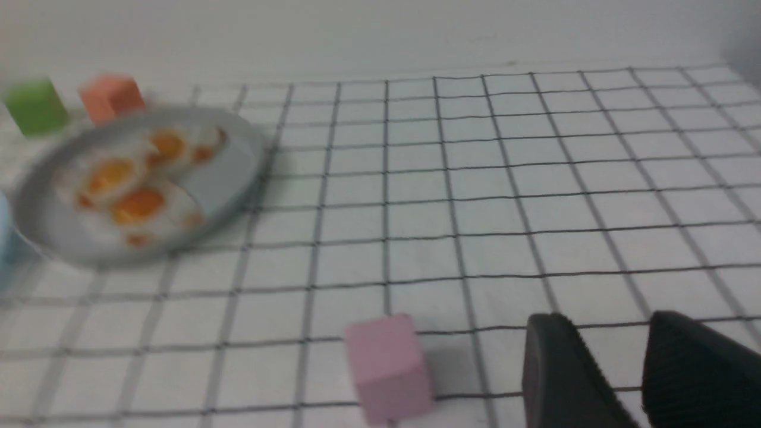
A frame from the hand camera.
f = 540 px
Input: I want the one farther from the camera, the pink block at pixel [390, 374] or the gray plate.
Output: gray plate
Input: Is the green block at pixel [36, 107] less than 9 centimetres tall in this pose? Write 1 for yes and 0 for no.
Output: 1
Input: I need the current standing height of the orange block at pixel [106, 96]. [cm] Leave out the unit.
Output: 4.5
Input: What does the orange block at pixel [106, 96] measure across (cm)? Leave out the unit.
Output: 4.9
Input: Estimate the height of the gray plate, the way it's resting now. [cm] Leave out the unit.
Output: 2.2
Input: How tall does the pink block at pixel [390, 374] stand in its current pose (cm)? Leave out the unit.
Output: 3.7
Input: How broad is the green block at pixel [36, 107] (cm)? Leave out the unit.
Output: 4.4
